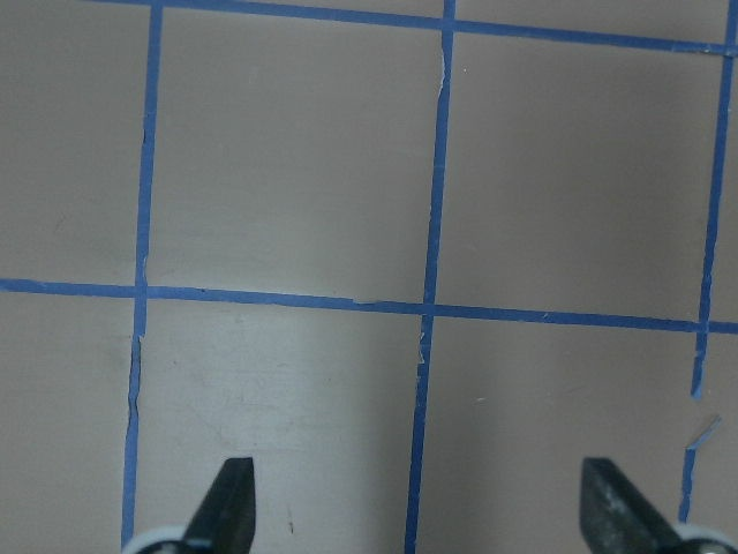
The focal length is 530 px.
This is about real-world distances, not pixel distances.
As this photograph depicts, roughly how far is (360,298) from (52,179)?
0.895 ft

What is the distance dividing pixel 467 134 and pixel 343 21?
0.14m

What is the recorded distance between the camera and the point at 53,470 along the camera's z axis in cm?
44.9

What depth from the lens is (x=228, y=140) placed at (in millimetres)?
444

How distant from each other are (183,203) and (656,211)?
403mm

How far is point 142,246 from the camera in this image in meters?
0.45

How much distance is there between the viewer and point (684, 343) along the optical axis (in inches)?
18.34

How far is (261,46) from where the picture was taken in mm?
442

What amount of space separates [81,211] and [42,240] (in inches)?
1.59

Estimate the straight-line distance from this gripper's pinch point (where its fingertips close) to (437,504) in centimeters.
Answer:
33.7

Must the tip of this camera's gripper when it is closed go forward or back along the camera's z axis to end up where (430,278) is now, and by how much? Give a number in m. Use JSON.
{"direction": "forward", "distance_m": 0.295}

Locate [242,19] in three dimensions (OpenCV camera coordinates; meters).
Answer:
(-0.109, -0.212, 0.440)

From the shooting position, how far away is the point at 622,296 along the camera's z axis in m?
0.46

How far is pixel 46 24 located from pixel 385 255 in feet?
1.10

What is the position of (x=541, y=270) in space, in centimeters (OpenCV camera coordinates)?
(14.4, -0.5, 45.9)

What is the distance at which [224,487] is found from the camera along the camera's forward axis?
12.8 centimetres

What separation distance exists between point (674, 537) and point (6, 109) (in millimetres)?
524

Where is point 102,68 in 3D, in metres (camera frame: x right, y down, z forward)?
(-0.224, -0.171, 0.437)

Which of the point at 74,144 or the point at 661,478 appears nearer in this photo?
the point at 74,144

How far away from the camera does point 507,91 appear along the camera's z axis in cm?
45.2

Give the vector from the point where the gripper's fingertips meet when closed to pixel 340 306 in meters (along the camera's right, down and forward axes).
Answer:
(-0.040, -0.033, 0.293)

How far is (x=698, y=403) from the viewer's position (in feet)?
1.54

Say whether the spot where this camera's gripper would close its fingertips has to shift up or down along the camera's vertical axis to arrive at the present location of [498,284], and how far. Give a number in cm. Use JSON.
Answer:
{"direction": "up", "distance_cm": 5.1}
